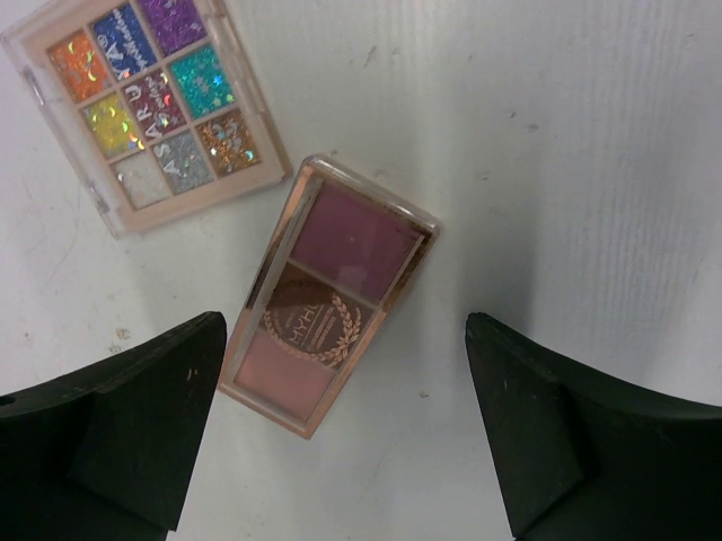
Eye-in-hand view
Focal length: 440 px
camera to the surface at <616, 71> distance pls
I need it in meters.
0.112 meters.
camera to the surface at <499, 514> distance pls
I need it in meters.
0.186 meters.
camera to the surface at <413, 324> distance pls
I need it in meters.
0.156 meters.
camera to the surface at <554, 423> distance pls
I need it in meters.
0.085 meters.
